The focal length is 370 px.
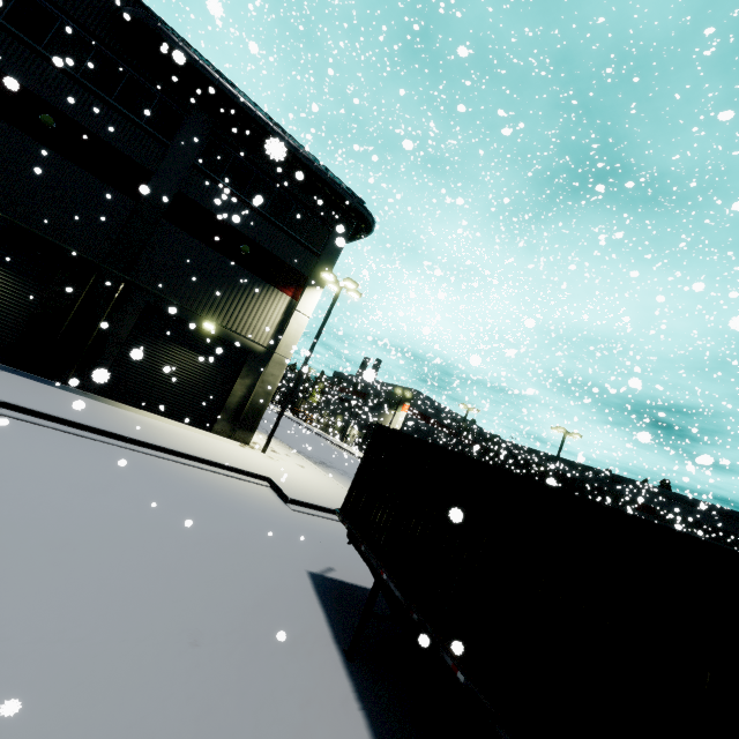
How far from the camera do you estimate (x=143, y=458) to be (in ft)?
35.7

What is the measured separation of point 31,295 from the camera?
1416 cm

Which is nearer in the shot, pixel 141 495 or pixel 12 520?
pixel 12 520

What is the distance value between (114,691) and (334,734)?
96.3 inches

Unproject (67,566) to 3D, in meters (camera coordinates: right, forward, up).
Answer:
(-4.20, 5.14, -2.74)

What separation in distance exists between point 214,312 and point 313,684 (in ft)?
52.0

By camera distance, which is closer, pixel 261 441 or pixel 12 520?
pixel 12 520

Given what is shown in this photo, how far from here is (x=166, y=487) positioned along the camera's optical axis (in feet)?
31.1

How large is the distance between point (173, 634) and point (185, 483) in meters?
6.24

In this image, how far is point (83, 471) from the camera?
8.31 m

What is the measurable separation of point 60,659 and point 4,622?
78 centimetres

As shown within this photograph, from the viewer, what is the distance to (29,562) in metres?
4.88

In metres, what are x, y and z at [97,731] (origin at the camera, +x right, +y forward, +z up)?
(-2.39, 3.25, -3.19)

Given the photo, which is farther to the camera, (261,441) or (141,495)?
(261,441)

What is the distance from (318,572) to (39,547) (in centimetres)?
517

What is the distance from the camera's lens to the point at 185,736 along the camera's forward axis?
3.55 m

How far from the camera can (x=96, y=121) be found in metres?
14.4

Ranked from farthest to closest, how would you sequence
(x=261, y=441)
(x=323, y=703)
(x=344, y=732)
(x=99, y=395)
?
(x=261, y=441)
(x=99, y=395)
(x=323, y=703)
(x=344, y=732)

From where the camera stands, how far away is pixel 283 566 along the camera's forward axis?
26.2 ft

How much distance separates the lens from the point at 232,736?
12.3 ft

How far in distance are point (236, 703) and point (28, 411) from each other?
1011 cm

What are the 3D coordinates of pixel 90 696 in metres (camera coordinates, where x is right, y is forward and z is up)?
(-2.66, 3.52, -3.12)

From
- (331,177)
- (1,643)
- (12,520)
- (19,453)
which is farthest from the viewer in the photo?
(331,177)
